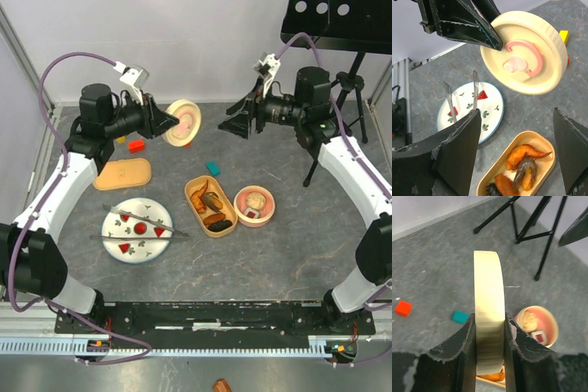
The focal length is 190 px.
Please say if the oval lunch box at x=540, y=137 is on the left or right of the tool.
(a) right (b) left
a
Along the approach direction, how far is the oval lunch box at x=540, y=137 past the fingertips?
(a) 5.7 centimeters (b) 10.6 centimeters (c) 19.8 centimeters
b
